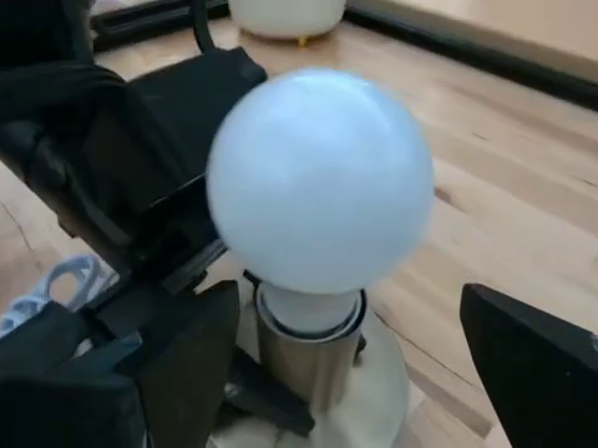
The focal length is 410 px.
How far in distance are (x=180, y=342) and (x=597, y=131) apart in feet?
1.463

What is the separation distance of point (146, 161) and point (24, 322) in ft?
0.231

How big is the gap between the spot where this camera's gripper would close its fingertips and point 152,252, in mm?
76

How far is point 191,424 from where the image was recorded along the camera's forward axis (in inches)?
2.94

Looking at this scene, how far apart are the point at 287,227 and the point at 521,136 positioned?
1.167 ft

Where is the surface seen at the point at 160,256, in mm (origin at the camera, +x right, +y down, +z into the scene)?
(-50, 12, 146)

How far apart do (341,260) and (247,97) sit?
4.9 centimetres

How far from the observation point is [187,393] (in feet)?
0.236

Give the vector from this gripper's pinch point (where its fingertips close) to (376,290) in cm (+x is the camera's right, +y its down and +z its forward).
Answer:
(3.6, 2.6, 14.9)

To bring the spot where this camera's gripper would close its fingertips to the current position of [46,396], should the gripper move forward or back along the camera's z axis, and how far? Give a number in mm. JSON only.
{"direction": "back", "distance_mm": 69}

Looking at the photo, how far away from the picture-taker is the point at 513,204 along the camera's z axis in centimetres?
30.8

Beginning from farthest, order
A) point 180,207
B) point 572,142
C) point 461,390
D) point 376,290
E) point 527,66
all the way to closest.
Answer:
point 527,66 → point 572,142 → point 376,290 → point 461,390 → point 180,207

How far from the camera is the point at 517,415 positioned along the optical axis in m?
0.079

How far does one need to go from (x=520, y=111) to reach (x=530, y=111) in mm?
10

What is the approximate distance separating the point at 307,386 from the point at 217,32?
446 millimetres

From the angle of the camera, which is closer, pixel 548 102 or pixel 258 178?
pixel 258 178

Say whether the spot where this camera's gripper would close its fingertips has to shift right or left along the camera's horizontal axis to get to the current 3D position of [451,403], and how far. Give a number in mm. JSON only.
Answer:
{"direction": "right", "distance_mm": 67}

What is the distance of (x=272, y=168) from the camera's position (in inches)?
3.69

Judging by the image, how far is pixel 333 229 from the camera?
9.6 cm

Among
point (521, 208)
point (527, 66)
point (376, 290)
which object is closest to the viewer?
point (376, 290)

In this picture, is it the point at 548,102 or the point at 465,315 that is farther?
the point at 548,102

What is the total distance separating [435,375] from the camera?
0.220 meters

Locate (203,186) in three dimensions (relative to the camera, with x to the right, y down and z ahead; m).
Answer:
(-0.029, -0.012, 0.122)

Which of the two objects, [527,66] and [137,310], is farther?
[527,66]

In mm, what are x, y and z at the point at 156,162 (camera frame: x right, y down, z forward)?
(-40, -17, 113)

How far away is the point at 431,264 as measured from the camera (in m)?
0.271

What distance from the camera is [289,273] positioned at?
3.98 inches
